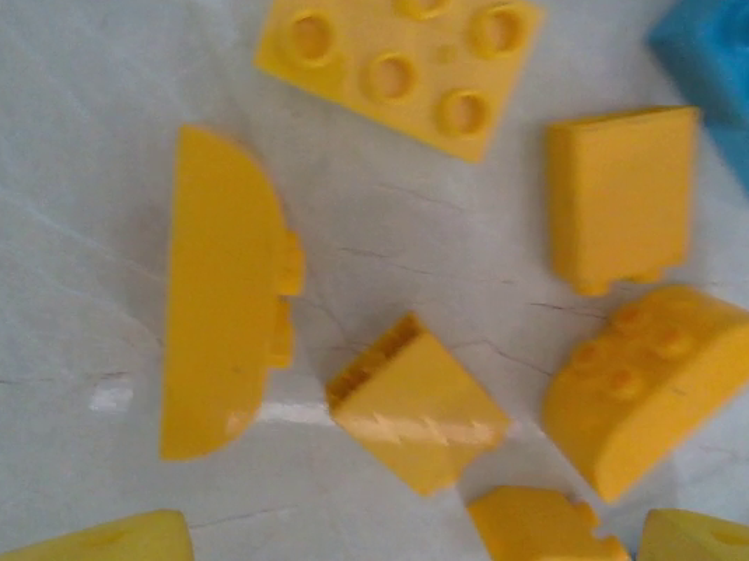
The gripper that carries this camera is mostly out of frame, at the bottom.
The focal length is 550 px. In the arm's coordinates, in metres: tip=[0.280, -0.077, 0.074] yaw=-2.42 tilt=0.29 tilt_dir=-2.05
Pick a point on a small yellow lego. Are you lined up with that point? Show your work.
Small yellow lego: at (546, 557)
Where the gripper would land: (364, 415)
Gap right in the image ≈ 0.044 m
Gap up in the image ≈ -0.042 m
Image right, in the arm's axes = (cos(yaw), sin(yaw)) = (cos(-2.42), sin(-2.42)) = (-0.751, -0.661)
Image up, in the arm's axes = (-sin(yaw), cos(yaw)) = (0.661, -0.751)
Move = gap right · image right + gap up · image up = 0.044 · (-0.751, -0.661) + (-0.042) · (0.661, -0.751) = (-0.061, 0.002) m
Goal = tip + move = (0.280, -0.077) + (-0.061, 0.002) = (0.219, -0.075) m
Length of the move = √((-0.061)² + 0.002²) = 0.061 m
Lined up (within 0.02 m)? 0.061 ≥ 0.02, so no
